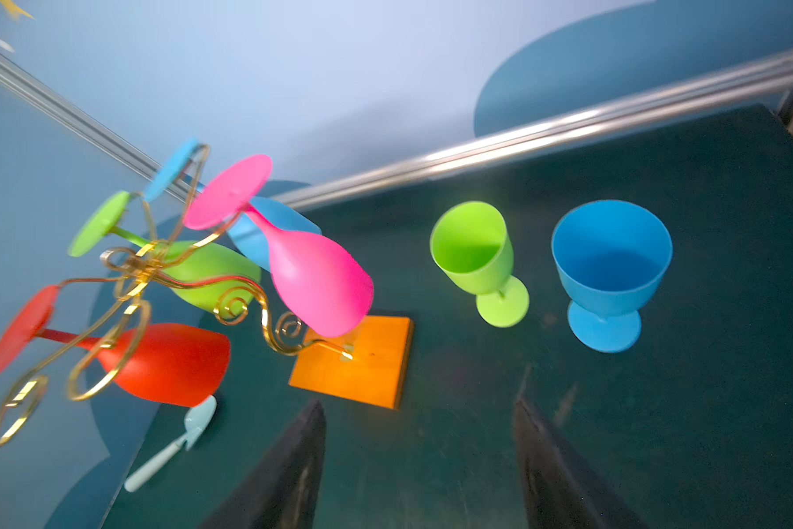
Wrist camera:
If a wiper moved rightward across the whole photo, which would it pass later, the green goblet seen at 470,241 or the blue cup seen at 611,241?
the blue cup
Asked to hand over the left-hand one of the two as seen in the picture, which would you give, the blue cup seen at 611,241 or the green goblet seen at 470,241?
the green goblet
